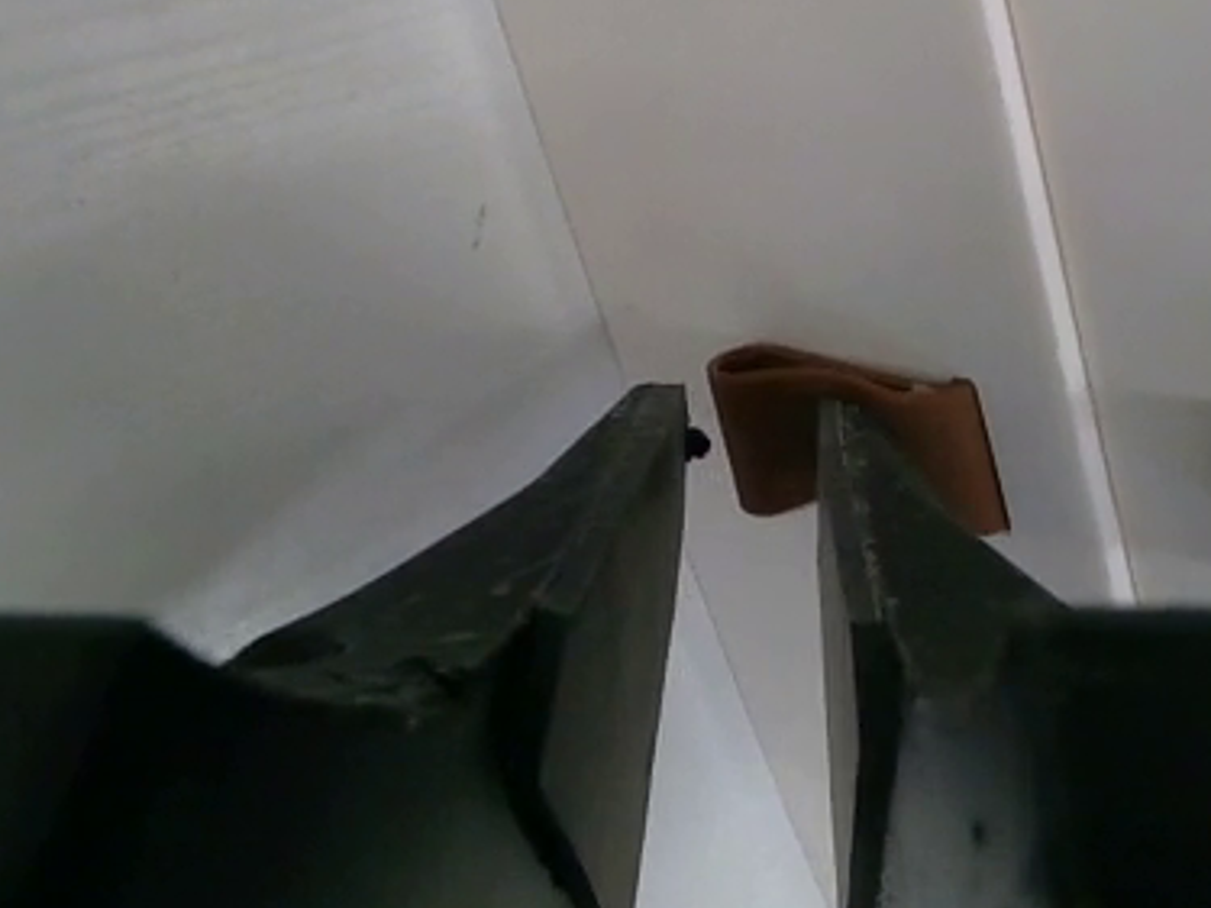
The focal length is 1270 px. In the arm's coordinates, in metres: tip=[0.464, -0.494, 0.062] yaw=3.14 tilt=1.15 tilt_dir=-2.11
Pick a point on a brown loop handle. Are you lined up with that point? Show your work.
Brown loop handle: at (770, 386)
Going straight down, the gripper lands at: (742, 425)
Offset right in the picture ≈ 0.001 m
Offset up in the picture ≈ 0.005 m
Picture right, in the arm's axes = (cos(yaw), sin(yaw)) = (cos(3.14), sin(3.14)) = (-1.000, 0.002)
Picture up, in the arm's axes = (-sin(yaw), cos(yaw)) = (-0.002, -1.000)
Move = offset right · picture right + offset up · picture up = 0.001 · (-1.000, 0.002) + 0.005 · (-0.002, -1.000) = (-0.001, -0.005) m
Goal = tip + move = (0.464, -0.494) + (-0.001, -0.005) = (0.463, -0.499) m
Length of the move = √((-0.001)² + (-0.005)²) = 0.005 m
Lined up (within 0.02 m)? 0.005 < 0.02, so yes
